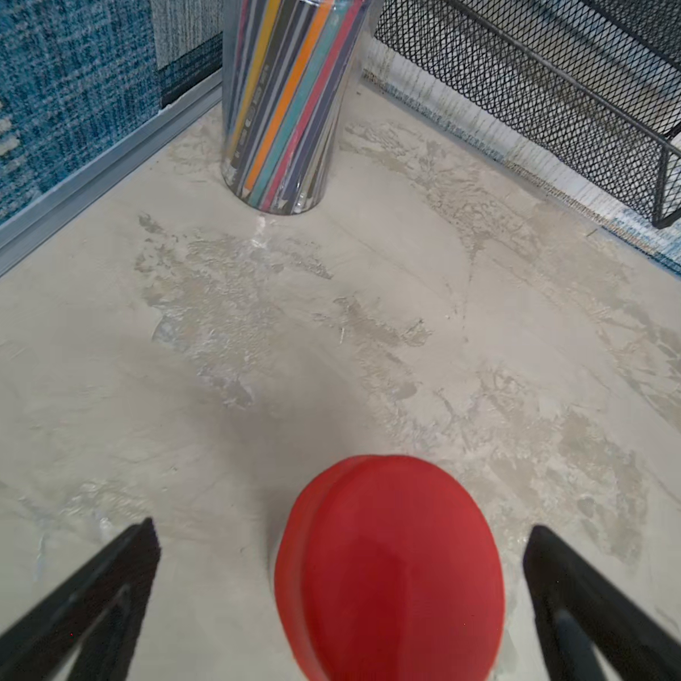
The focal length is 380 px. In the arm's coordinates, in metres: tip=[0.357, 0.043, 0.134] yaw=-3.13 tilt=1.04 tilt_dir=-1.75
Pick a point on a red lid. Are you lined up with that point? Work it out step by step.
Red lid: pixel (388, 566)
Where the gripper would land if lowered straight down: (327, 549)
Offset right in the picture ≈ 0.018 m
Offset up in the picture ≈ -0.004 m
Picture right, in the arm's axes = (cos(yaw), sin(yaw)) = (cos(-3.13), sin(-3.13)) = (-1.000, -0.012)
Picture up, in the arm's axes = (-sin(yaw), cos(yaw)) = (0.012, -1.000)
Move = offset right * picture right + offset up * picture up = 0.018 * (-1.000, -0.012) + (-0.004) * (0.012, -1.000) = (-0.018, 0.004) m
New position = tip + move = (0.357, 0.043) + (-0.018, 0.004) = (0.339, 0.047) m
Length of the move = sqrt((-0.018)^2 + 0.004^2) = 0.018 m
Lined up (within 0.02 m)? 0.018 < 0.02, so yes
